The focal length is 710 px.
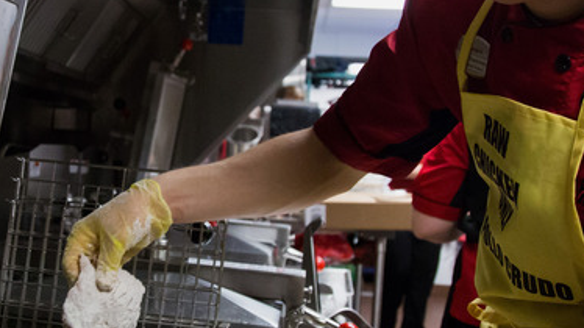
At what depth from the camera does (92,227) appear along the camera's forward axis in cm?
116

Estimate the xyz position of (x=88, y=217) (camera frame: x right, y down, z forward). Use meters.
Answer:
(-0.34, 0.09, 1.17)

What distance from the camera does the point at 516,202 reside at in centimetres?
114

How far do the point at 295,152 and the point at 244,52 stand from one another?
231cm

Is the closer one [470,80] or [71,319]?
[71,319]

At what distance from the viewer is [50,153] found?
282 cm

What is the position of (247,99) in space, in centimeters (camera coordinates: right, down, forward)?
(-24, -35, 377)

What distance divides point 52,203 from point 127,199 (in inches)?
5.2

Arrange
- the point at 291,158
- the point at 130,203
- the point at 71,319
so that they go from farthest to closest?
the point at 291,158
the point at 130,203
the point at 71,319

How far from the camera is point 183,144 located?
12.6 ft

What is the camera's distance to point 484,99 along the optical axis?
1.20 metres

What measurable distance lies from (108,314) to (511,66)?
737 mm

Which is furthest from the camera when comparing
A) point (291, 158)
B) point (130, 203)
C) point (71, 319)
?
point (291, 158)

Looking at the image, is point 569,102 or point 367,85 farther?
point 367,85

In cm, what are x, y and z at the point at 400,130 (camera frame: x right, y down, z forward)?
(21, -7, 142)

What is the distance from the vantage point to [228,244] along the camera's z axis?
2509 millimetres

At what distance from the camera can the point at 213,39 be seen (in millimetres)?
3499

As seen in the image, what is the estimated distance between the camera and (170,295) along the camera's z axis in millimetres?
1439

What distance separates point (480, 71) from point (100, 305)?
0.73 m

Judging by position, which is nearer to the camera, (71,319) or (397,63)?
(71,319)

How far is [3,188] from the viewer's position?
2003 millimetres

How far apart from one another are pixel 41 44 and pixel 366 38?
9.47 m

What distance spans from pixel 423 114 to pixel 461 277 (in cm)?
180
